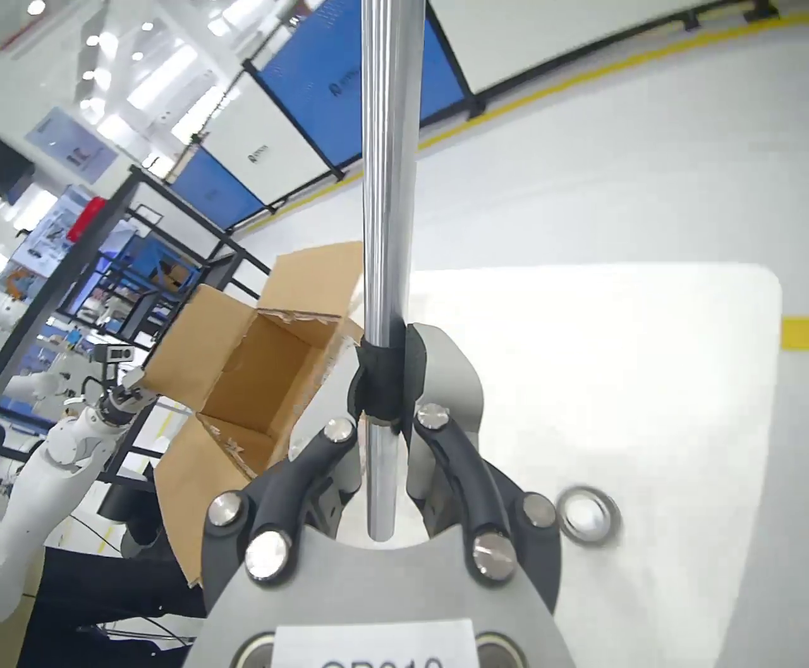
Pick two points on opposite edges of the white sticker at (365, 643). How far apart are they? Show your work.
Actual size ≈ 3.3 cm
Endpoints: (274, 643), (475, 643)
Size in pixels = 475 - 274 = 201 px
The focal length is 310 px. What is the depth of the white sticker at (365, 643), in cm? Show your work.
Distance = focal length × actual size / size in pixels = 310 × 3.3 / 201 = 5.1 cm
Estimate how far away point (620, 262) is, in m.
1.012
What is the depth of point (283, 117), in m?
2.549
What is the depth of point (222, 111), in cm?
267.2
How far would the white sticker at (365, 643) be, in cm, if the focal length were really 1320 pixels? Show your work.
Distance = focal length × actual size / size in pixels = 1320 × 3.3 / 201 = 21.7 cm
